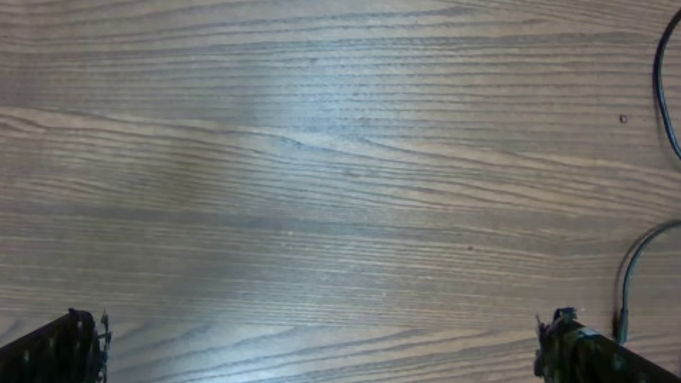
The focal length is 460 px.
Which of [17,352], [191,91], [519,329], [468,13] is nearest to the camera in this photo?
[17,352]

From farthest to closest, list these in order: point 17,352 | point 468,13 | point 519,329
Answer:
point 519,329, point 468,13, point 17,352

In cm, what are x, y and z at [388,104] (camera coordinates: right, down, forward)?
(4.0, -7.3, 39.0)

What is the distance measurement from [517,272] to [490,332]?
0.060 m

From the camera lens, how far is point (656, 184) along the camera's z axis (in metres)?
0.446

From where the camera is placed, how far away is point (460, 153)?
0.406m

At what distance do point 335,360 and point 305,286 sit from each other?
0.233ft

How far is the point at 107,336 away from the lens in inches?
14.34

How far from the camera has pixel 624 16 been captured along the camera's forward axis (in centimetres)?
42.4

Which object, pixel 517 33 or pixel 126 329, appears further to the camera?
pixel 517 33

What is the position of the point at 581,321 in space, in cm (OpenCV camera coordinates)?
(22.7, 12.2, 44.5)

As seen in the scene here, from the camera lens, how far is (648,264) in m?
0.453

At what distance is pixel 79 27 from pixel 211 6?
0.100m

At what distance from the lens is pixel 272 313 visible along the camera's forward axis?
1.273 ft

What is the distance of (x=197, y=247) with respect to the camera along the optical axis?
1.217 feet

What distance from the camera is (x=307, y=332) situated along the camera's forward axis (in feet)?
1.297

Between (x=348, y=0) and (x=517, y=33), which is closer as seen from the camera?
(x=348, y=0)

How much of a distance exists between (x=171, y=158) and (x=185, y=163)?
11 millimetres

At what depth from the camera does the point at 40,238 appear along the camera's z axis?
0.348 meters

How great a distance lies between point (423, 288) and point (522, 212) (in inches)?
4.43

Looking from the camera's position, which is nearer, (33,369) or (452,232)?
(33,369)

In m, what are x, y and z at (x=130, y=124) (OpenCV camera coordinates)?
(-0.163, -0.052, 0.352)

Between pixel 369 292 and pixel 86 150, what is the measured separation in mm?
256
